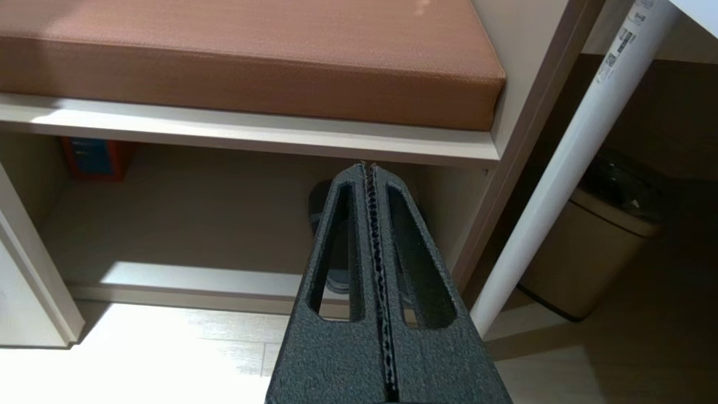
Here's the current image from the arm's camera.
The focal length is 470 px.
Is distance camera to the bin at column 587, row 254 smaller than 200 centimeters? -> Yes.
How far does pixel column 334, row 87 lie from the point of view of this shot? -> 60.3 centimeters.
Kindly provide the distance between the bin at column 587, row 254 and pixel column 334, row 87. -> 54.5 centimeters.
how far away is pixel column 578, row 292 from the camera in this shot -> 90.1 centimeters.
